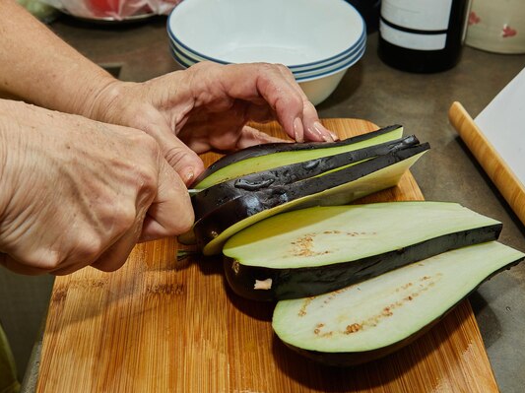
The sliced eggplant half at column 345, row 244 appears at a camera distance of 61.5 centimetres.
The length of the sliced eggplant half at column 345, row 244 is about 18.5 centimetres.
